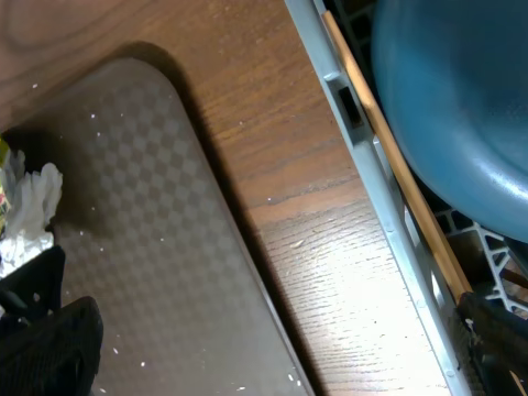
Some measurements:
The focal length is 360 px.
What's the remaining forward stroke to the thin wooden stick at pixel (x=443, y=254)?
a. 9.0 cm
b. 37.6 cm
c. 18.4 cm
a. 9.0 cm

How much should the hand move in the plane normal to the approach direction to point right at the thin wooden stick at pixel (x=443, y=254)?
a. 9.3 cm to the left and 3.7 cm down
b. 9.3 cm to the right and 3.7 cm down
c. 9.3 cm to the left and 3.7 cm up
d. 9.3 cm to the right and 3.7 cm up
b. 9.3 cm to the right and 3.7 cm down

